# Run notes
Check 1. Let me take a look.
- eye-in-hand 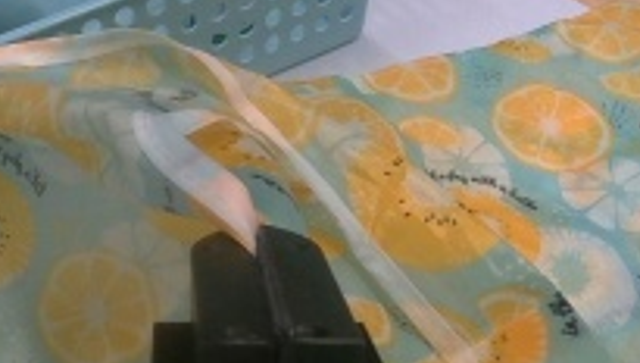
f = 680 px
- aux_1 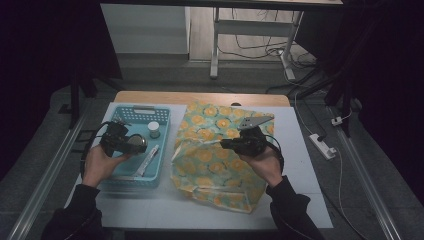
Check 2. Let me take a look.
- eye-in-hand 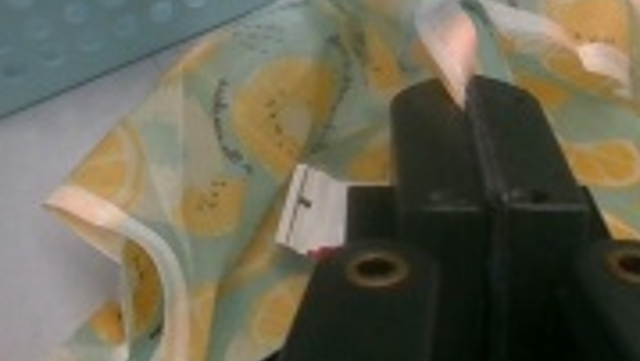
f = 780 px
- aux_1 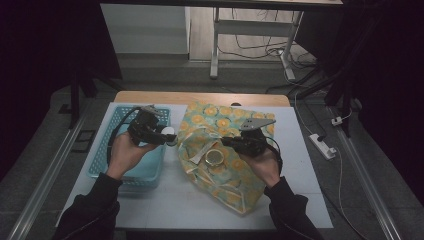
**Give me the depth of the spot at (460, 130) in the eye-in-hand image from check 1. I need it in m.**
0.336

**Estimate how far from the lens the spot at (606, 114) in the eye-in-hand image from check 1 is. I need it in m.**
0.343

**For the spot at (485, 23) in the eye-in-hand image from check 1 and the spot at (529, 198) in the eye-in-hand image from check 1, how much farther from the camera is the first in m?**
0.094

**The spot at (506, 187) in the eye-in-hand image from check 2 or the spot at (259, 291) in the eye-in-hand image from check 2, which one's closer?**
spot at (506, 187) in the eye-in-hand image from check 2

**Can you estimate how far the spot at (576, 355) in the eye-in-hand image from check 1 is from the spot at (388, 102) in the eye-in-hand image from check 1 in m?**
0.150

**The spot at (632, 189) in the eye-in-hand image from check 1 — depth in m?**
0.315

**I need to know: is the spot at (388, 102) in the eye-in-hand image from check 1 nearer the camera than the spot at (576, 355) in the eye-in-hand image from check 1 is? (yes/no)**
No.

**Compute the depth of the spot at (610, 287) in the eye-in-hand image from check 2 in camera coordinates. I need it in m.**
0.070

